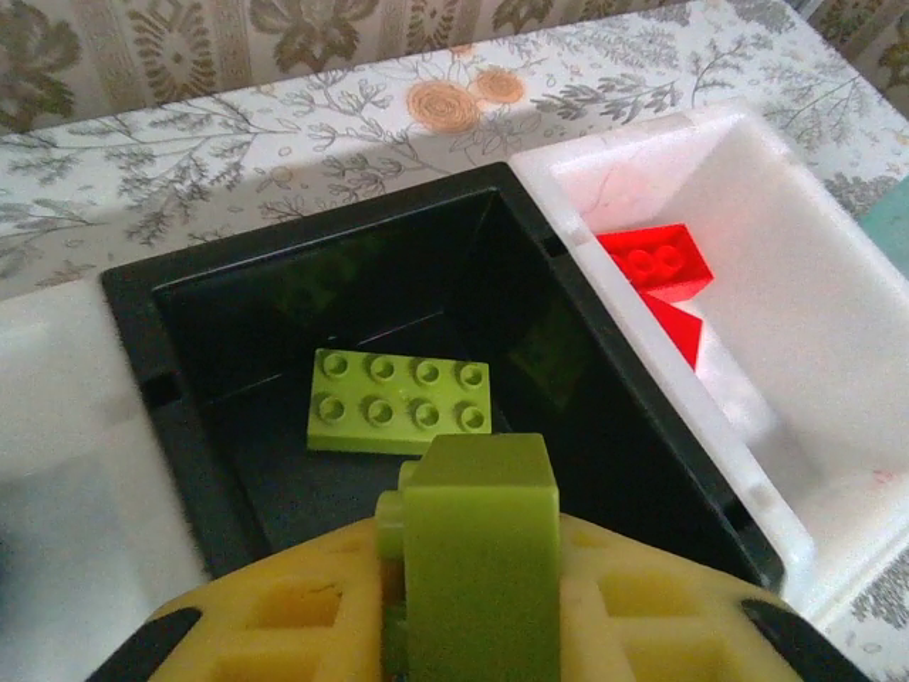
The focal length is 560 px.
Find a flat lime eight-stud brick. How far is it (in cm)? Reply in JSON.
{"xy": [401, 402], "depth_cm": 19.2}
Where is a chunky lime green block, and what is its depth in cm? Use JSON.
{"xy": [476, 561], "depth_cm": 6.6}
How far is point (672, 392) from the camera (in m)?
0.154
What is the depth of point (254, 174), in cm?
24.7
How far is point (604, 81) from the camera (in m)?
0.338
